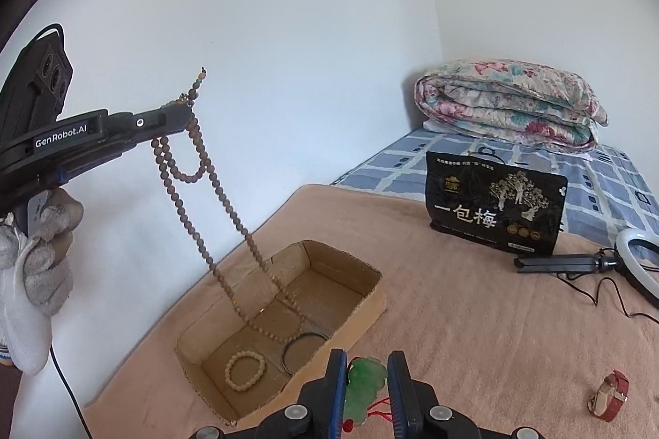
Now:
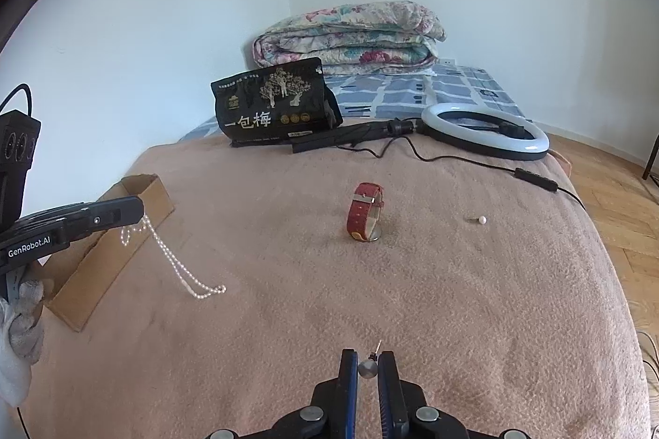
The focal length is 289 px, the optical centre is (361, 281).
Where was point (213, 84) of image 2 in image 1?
[430, 153]
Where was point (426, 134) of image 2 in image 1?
[622, 274]
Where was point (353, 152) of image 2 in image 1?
[574, 291]
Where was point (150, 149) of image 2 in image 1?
[311, 187]
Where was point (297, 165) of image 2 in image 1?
[525, 293]
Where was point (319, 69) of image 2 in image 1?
[563, 190]
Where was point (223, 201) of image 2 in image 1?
[457, 326]
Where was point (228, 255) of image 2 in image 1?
[486, 413]
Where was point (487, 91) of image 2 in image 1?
[640, 194]
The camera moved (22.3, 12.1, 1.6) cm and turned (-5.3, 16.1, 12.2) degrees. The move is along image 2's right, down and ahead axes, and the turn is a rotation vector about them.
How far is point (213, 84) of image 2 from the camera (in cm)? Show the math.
In image 1: (430, 153)
Lens distortion: too large to triangulate
Depth by eye ~ 39.8 cm
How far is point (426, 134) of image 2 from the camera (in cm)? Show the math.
In image 1: (622, 274)
Lens distortion: too large to triangulate
Depth by eye ~ 45.0 cm
